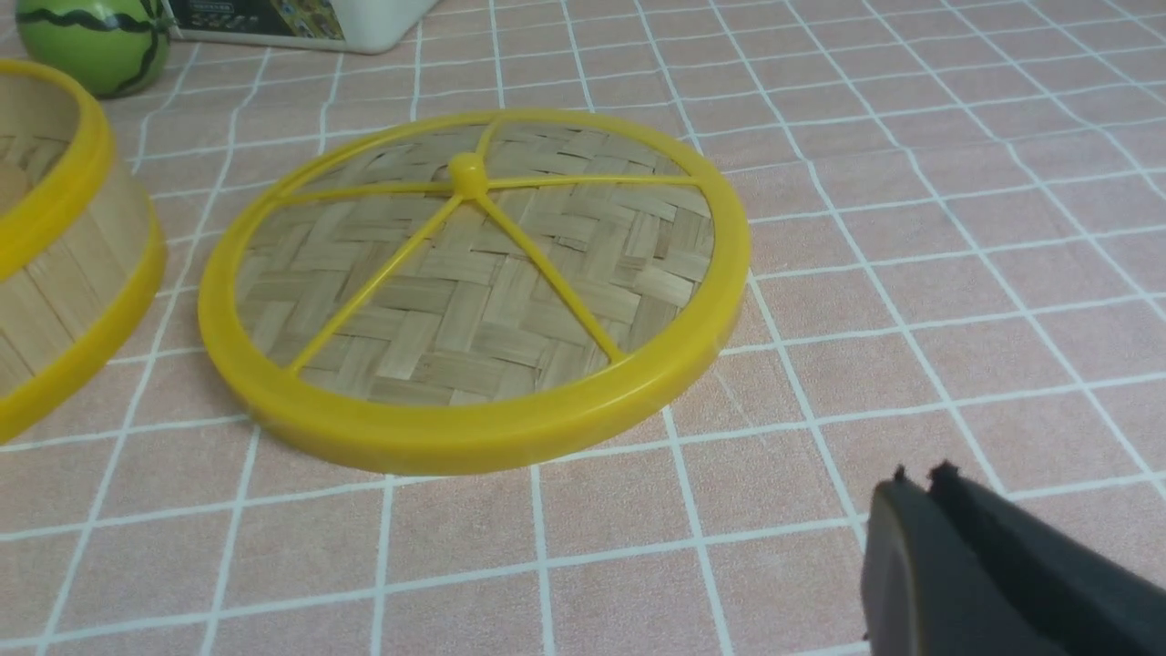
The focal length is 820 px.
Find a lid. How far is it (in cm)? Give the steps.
Pixel: (473, 292)
Edges: (202, 338), (750, 247)
Span in the image = √((750 − 202)² + (338 − 247)²) = 556 px
Actual span ≈ 21.4 cm
Distance = focal length × actual span ÷ span in the image = 820 × 21.4 ÷ 556 = 31.6 cm
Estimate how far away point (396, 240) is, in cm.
33.8
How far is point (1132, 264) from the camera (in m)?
0.335
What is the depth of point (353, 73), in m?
0.525
